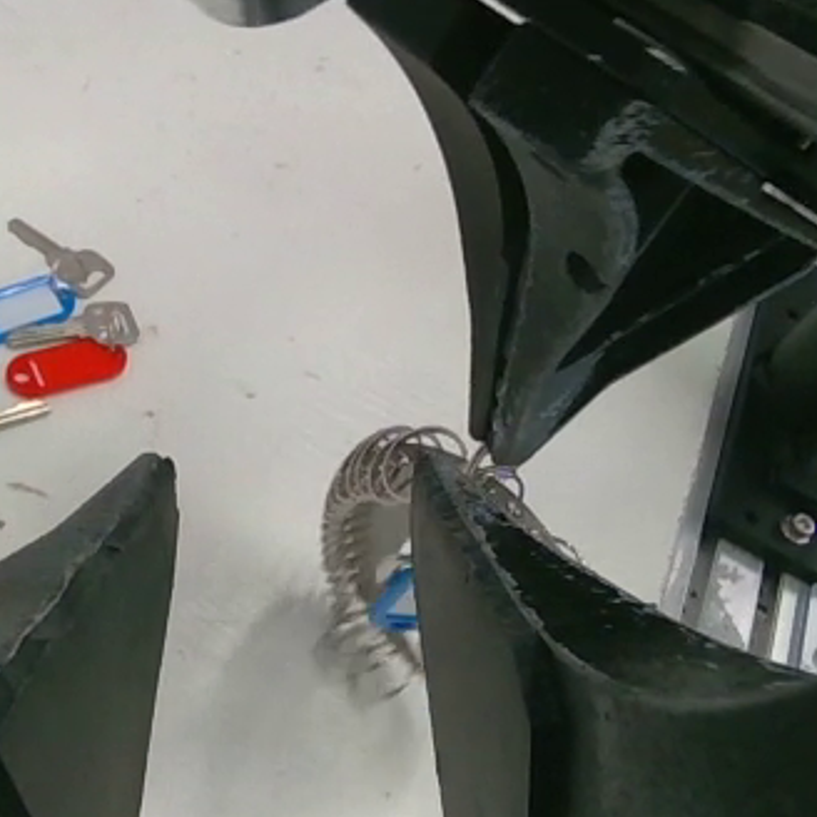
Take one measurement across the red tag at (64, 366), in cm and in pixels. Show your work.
True size ≈ 4.9 cm
Endpoints: (6, 382), (126, 351)
Apparent size = √((126 − 6)² + (382 − 351)²) = 124 px
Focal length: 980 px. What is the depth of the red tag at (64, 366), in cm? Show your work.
Distance = focal length × true size / apparent size = 980 × 4.9 / 124 = 38.7 cm
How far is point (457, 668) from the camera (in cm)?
10.6
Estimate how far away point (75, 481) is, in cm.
36.5
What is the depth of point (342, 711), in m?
0.337
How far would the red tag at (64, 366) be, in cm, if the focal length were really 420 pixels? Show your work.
Distance = focal length × true size / apparent size = 420 × 4.9 / 124 = 16.6 cm
